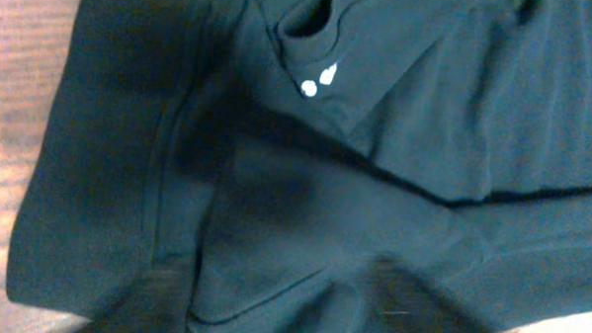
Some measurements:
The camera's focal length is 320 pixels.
> If the jaws kept going straight ahead, would they pass within 2 inches of the dark fabric located at (229, 184)?
Options: No | Yes
Yes
> Estimate the distance from the camera to the dark fabric located at (229, 184).
Options: 6.5 inches | 12.3 inches
6.5 inches
